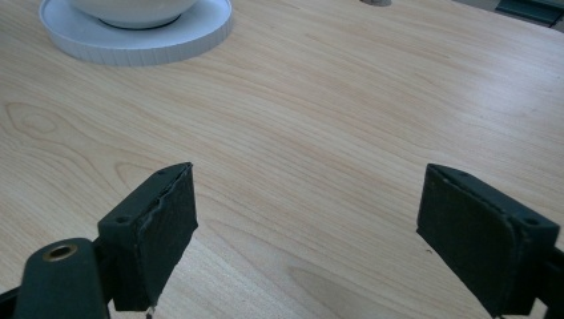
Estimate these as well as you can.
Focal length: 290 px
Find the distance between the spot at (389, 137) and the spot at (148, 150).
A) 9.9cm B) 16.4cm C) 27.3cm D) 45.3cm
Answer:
B) 16.4cm
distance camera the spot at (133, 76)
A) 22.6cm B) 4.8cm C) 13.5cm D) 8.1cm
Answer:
A) 22.6cm
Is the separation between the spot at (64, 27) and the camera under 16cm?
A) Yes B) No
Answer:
B) No
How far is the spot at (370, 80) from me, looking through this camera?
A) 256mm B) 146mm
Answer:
A) 256mm
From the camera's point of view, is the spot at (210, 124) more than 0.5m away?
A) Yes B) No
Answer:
B) No
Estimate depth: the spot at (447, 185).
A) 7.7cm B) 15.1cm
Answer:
A) 7.7cm
